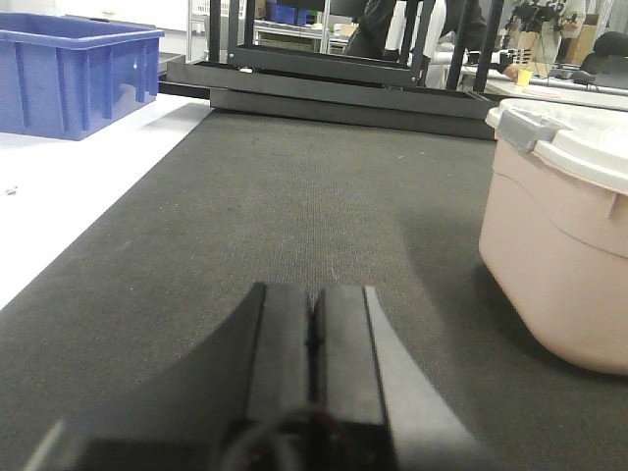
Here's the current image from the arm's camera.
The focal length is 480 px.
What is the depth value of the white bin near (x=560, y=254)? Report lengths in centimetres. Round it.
33
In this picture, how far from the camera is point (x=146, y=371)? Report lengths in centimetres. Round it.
30
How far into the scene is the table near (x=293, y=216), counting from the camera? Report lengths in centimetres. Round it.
56
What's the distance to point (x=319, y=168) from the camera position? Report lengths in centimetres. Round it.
75
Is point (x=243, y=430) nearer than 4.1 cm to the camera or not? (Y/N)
N
